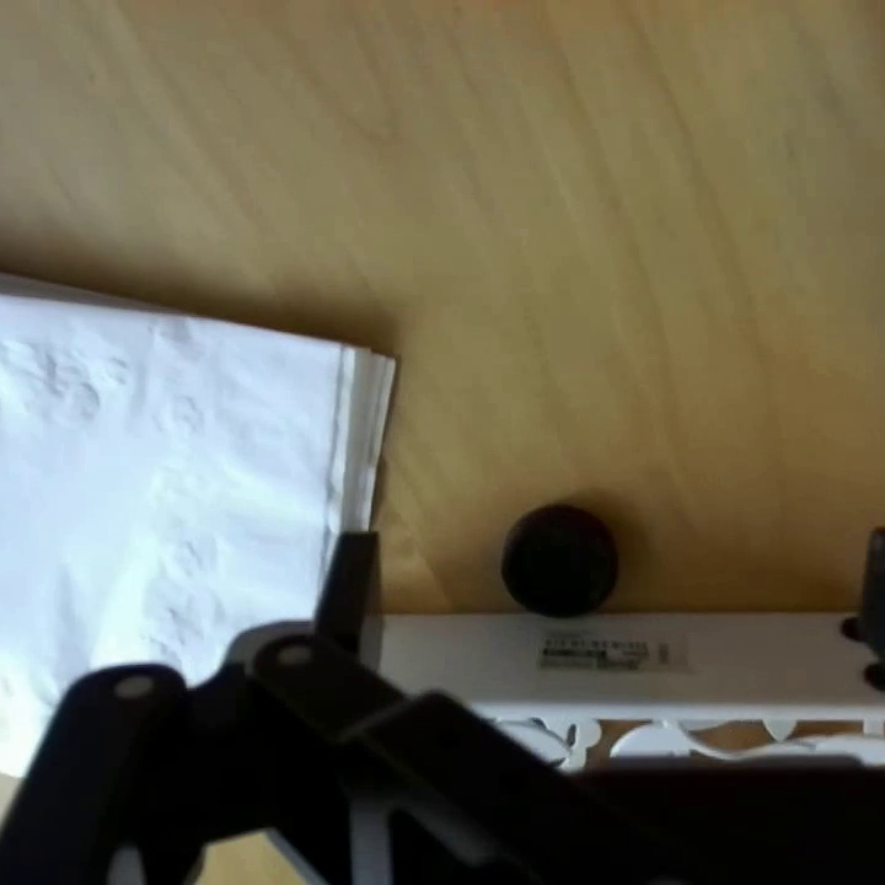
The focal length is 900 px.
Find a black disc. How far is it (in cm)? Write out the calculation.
Pixel: (562, 562)
Endpoints: (500, 560), (618, 560)
Size in the image = 618 − 500 = 118 px
Physical size ≈ 3.1 cm
Distance = focal length × physical size ÷ size in the image = 900 × 3.1 ÷ 118 = 23.6 cm
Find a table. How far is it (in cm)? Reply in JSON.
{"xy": [649, 309], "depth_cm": 21.1}
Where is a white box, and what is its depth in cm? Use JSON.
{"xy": [465, 653], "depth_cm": 24.1}
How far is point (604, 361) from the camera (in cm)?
21.8
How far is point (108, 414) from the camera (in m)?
0.236
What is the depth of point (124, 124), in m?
0.211
